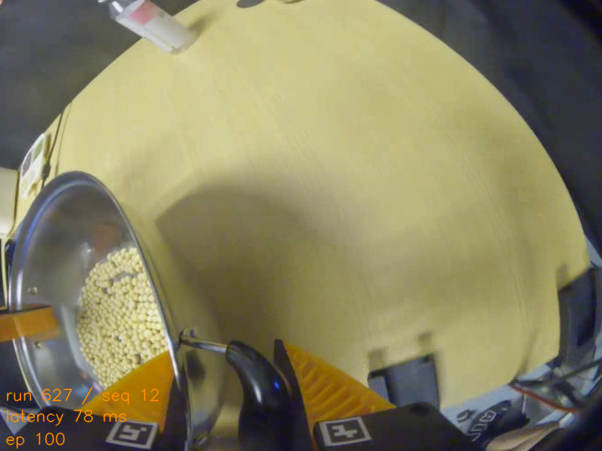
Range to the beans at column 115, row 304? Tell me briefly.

Roughly 197 mm.

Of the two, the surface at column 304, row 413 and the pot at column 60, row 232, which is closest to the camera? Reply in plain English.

The surface at column 304, row 413, by the look of it.

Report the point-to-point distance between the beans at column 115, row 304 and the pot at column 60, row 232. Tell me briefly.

Looks like 91 mm.

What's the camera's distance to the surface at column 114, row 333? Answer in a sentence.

It's about 191 mm away.

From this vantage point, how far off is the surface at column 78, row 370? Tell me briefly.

188 mm, roughly.

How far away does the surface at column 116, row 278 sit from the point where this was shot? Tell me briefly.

201 mm or so.

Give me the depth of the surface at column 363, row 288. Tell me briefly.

About 219 mm from the camera.

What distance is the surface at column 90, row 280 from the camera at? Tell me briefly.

About 211 mm from the camera.

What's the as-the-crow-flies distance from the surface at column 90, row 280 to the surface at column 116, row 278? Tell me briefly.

Approximately 43 mm.

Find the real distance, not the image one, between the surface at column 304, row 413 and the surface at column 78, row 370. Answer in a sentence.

I get 265 mm.

